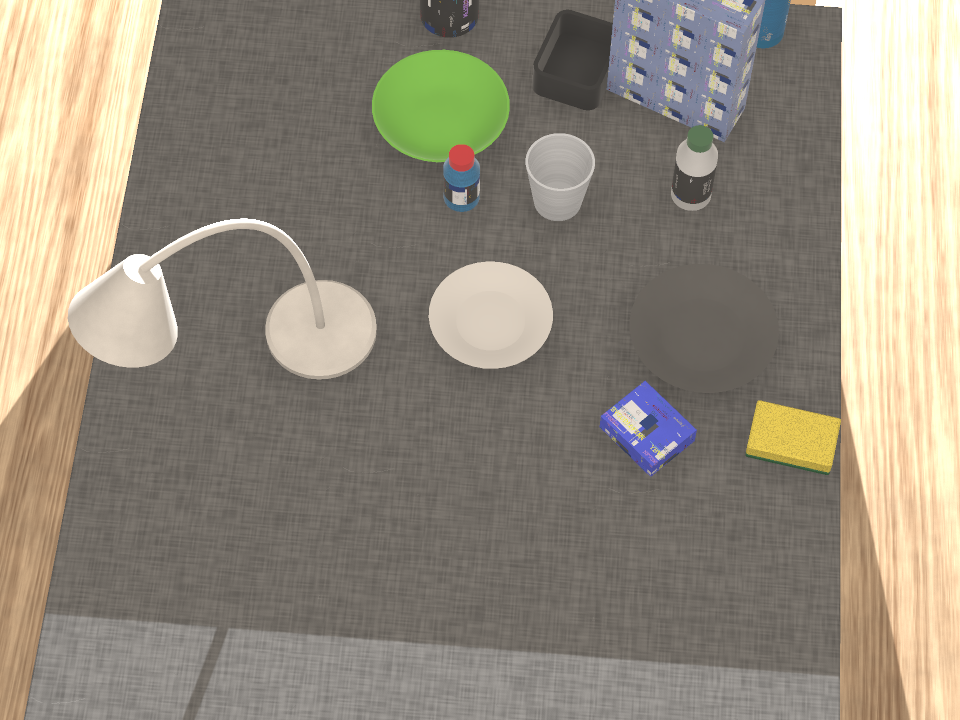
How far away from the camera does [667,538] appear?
245.0 cm

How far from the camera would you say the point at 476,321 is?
258.0 centimetres

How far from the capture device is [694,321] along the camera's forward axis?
8.471 ft

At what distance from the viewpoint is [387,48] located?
9.113 feet

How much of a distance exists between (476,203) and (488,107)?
137 millimetres

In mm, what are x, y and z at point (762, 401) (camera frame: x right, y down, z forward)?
(320, 47, 2507)

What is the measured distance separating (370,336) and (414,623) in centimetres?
35.4

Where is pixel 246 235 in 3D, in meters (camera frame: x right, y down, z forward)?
(-0.279, -0.149, 2.641)

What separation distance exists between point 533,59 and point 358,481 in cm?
62.3

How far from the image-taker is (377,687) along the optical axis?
2.363 m

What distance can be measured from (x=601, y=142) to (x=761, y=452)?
466 mm

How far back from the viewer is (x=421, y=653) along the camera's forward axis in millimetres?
2382

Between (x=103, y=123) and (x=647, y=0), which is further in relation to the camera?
(x=103, y=123)

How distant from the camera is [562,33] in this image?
278.7 cm

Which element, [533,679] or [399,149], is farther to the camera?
[399,149]

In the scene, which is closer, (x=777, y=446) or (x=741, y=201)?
(x=777, y=446)

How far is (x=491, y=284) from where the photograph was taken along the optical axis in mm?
2600
